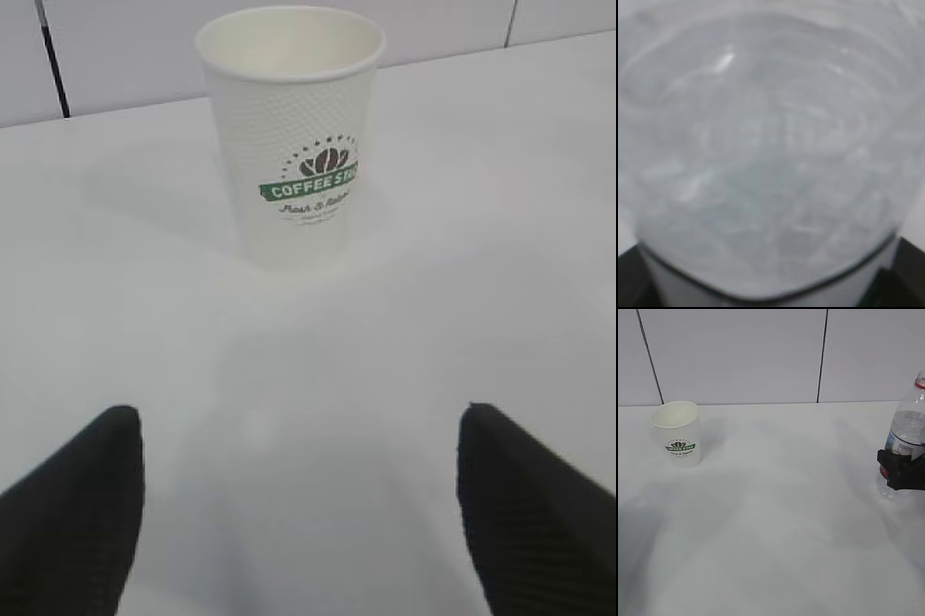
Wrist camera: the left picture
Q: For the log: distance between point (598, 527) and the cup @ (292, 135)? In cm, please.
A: Around 22.6 cm
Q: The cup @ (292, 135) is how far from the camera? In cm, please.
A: Around 27.5 cm
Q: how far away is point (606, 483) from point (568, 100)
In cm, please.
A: Around 36.2 cm
